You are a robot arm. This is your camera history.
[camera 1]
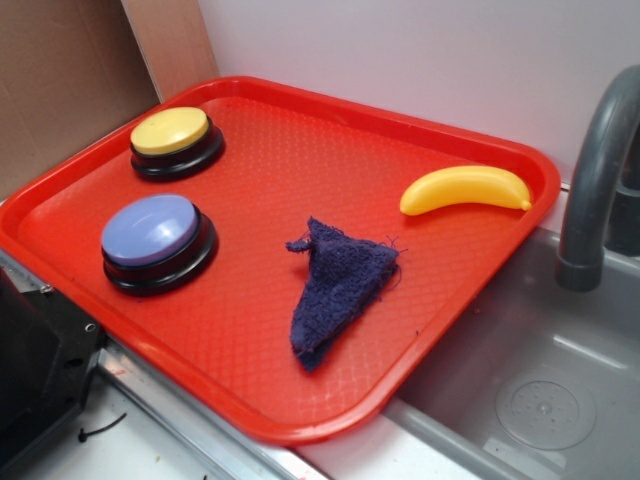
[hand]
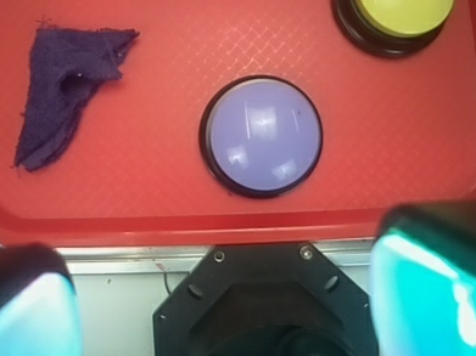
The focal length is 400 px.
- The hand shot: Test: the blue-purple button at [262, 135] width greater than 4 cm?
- Yes.
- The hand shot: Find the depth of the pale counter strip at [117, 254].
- 28.8 cm.
